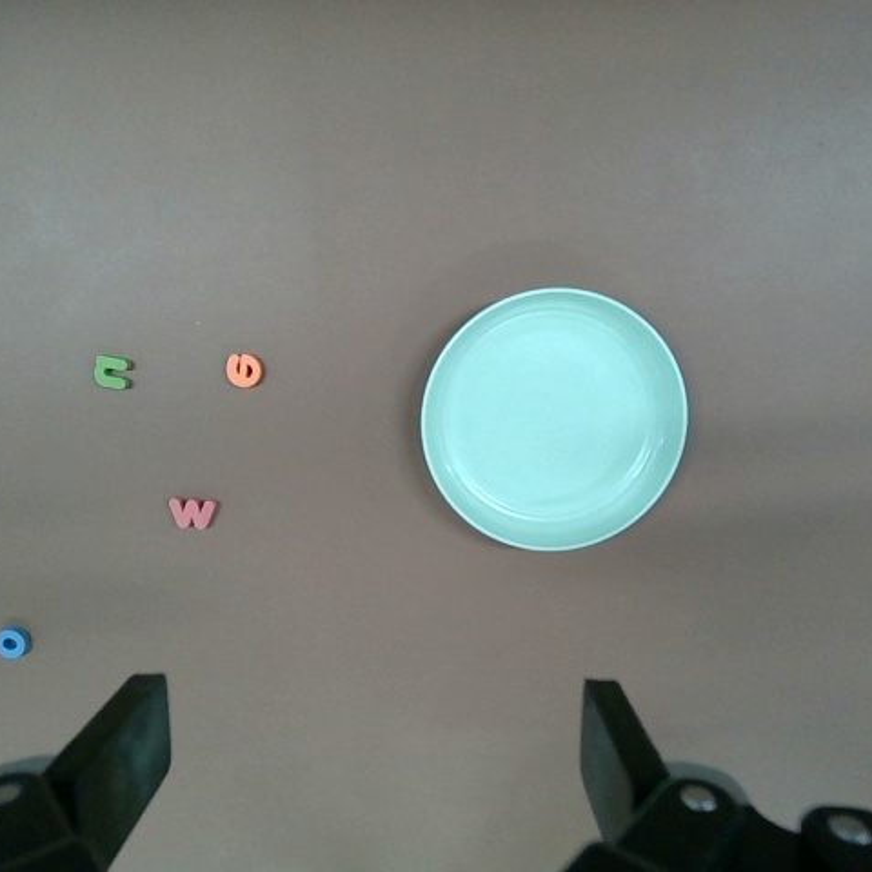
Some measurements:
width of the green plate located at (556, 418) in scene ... 20cm
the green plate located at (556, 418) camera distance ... 54cm
